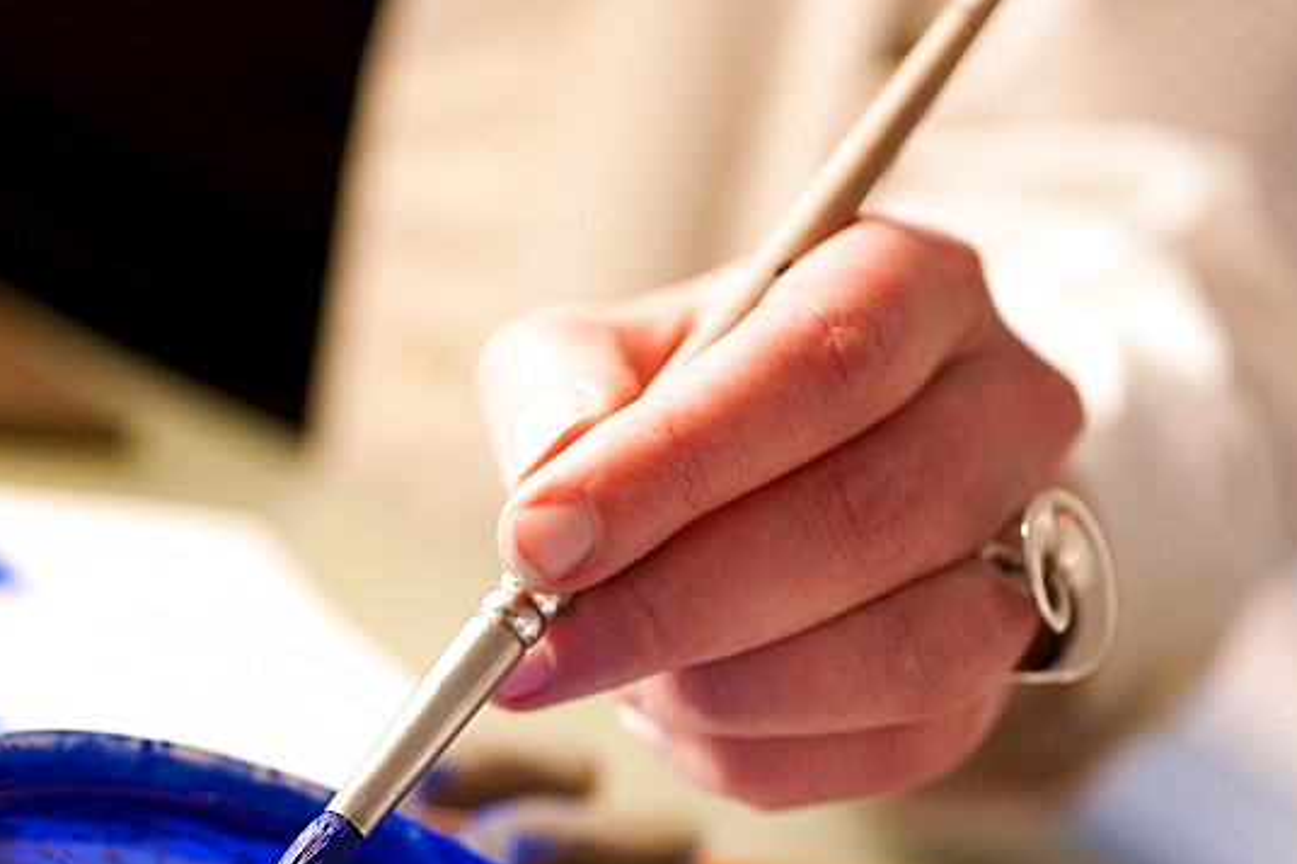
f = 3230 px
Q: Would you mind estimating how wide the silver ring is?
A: 18 mm
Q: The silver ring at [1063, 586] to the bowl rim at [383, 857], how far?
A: 116 mm
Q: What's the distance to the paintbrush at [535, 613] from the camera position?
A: 383 mm
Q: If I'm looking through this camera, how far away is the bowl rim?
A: 382 mm
